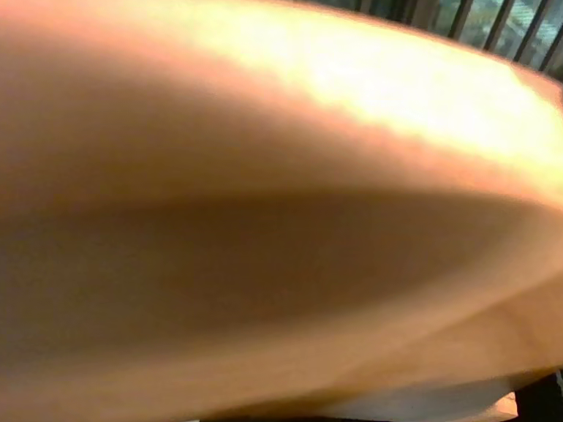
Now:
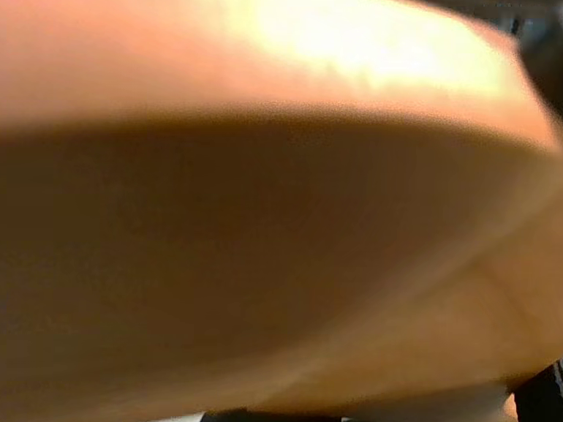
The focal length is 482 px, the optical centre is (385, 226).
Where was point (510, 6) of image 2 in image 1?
out of view
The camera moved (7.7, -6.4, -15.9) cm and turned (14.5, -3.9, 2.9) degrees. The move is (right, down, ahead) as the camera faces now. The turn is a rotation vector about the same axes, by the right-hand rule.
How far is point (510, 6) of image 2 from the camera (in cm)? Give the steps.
In image 1: out of view, so can't triangulate
Depth ≈ 105.2 cm
